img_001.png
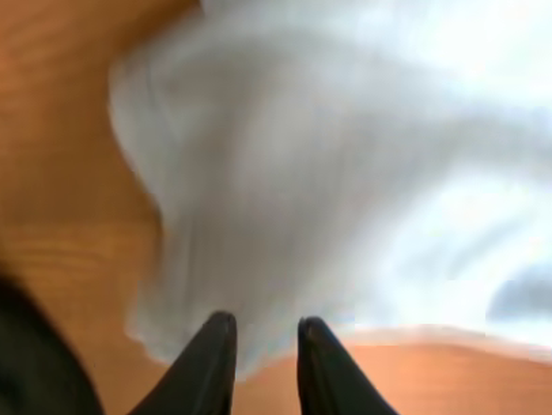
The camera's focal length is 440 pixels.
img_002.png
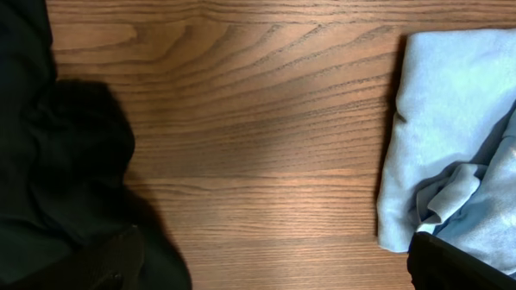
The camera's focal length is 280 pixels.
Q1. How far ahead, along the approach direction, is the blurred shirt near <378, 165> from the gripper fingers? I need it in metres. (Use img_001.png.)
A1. ~0.096 m.

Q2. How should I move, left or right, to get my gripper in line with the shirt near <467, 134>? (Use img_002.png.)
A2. Right.

